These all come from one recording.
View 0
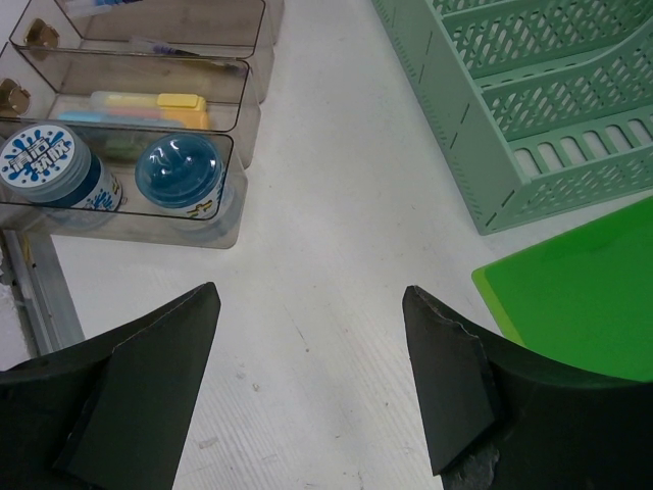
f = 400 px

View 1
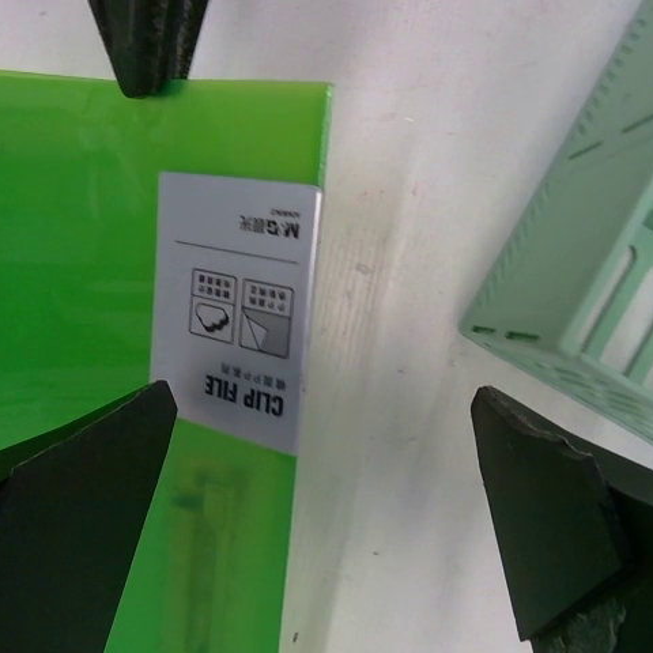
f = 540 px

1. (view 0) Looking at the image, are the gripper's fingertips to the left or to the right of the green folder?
left
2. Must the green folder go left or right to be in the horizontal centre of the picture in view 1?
right
